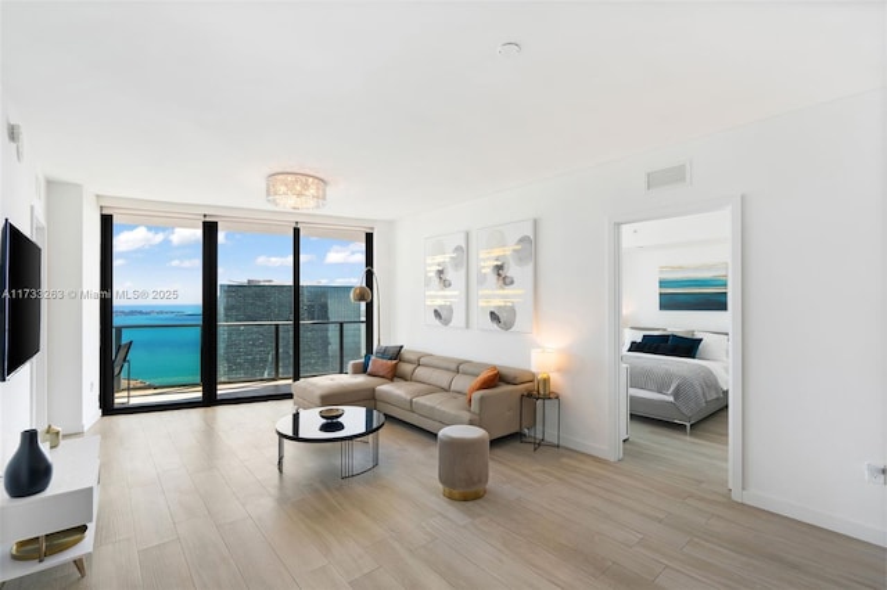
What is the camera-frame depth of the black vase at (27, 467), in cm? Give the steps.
Edges: (27, 429), (27, 497)
True size across the view: about 33.9 cm
Size in pixels = 497 - 429 = 68 px
Focal length: about 420 px
Depth = focal length * true size / size in pixels = 420 * 33.9 / 68 = 209.4 cm
